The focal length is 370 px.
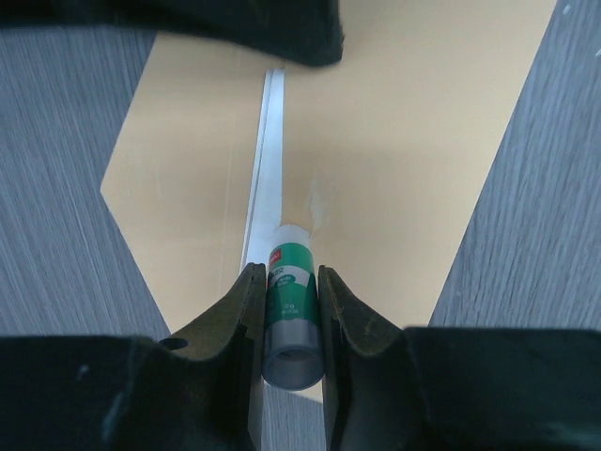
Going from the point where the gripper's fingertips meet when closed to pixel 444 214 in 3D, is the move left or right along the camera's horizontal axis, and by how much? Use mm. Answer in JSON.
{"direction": "right", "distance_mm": 65}

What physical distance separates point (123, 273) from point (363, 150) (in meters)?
0.16

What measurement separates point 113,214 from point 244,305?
13.7cm

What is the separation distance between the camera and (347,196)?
164mm

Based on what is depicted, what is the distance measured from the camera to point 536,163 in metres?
0.14

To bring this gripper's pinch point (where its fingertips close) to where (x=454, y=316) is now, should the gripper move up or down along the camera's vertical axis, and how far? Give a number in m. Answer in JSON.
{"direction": "down", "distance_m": 0.024}

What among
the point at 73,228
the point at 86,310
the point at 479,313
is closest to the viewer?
the point at 479,313

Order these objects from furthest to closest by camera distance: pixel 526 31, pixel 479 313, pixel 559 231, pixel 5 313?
1. pixel 5 313
2. pixel 479 313
3. pixel 559 231
4. pixel 526 31

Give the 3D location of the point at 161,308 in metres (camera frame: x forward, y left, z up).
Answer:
(0.216, 0.082, -0.048)

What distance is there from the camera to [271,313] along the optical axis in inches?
4.77

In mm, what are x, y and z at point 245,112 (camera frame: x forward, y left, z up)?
(160, 24, 50)

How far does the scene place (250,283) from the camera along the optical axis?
11.8cm

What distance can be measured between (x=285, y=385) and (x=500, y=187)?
11.3 centimetres

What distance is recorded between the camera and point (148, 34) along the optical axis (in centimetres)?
15.8

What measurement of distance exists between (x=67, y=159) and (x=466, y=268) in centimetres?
20.9

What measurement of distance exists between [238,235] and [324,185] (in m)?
0.05

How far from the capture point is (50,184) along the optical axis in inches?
8.05

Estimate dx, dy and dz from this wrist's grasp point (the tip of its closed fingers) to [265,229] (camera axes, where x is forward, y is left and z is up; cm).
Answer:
(3.1, 1.4, 1.7)

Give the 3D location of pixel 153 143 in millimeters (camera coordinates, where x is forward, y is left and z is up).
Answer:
(175, 70, 40)

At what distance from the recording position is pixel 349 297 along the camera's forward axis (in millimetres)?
105

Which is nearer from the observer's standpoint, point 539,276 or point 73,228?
point 539,276

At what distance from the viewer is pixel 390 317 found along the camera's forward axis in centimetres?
18.5

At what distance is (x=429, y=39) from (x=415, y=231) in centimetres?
7.6

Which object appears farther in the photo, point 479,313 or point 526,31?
point 479,313

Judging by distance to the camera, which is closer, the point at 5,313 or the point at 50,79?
the point at 50,79

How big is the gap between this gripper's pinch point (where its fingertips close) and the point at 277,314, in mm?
33

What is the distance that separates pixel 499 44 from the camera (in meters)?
0.13
